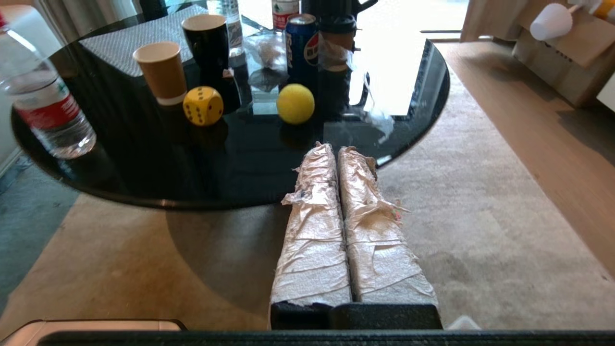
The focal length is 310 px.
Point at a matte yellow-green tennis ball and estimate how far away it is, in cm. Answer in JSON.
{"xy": [295, 104], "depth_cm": 51.4}
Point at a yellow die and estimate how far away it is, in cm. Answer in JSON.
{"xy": [202, 106], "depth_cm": 52.2}
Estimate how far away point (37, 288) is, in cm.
81.0
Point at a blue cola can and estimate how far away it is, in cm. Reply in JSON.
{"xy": [301, 48], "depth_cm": 60.9}
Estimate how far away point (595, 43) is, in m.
1.23
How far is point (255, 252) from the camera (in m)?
0.87
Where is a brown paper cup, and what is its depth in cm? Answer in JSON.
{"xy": [160, 72], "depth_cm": 55.1}
